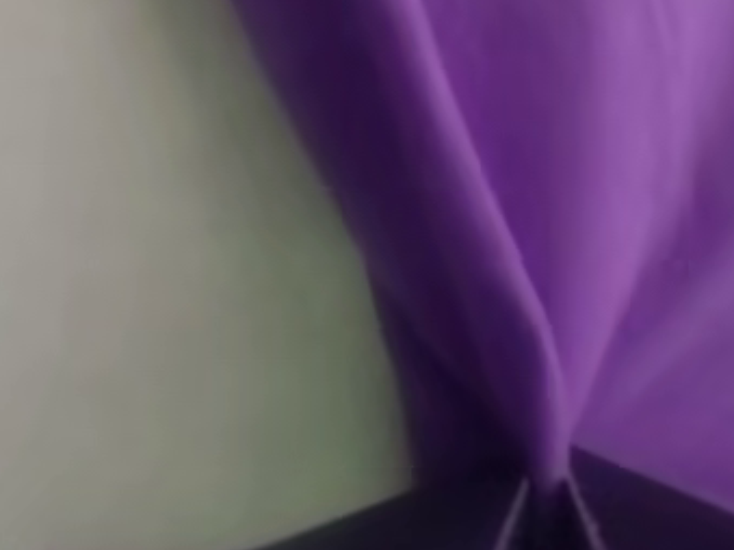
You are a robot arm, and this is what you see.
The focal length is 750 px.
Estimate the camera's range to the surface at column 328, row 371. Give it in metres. Measured from the camera, the surface at column 328, row 371 is 0.13 m away.
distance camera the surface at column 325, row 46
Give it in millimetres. In camera coordinates, the surface at column 325, row 46 has a depth of 132 mm.
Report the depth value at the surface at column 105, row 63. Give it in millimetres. The camera is separated from the surface at column 105, row 63 by 139 mm.
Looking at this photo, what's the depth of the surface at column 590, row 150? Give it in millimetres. From where the picture was taken, the surface at column 590, row 150 is about 122 mm away.
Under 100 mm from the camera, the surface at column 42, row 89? no
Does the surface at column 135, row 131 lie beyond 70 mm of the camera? yes
